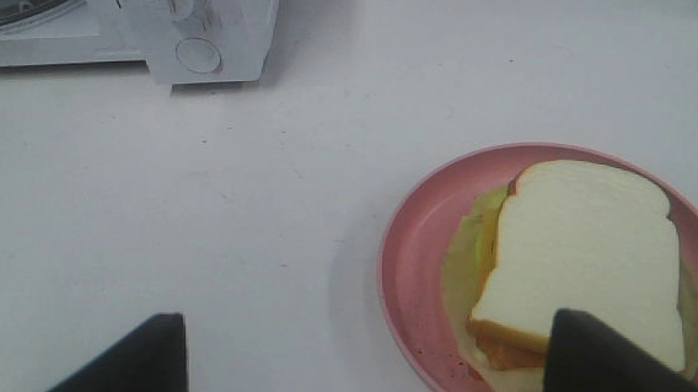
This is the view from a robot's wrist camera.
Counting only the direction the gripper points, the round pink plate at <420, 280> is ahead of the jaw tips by 25.3 cm.
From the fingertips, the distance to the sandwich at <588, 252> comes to 26.3 cm.
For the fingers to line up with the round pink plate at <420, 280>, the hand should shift 4.1 cm to the right.
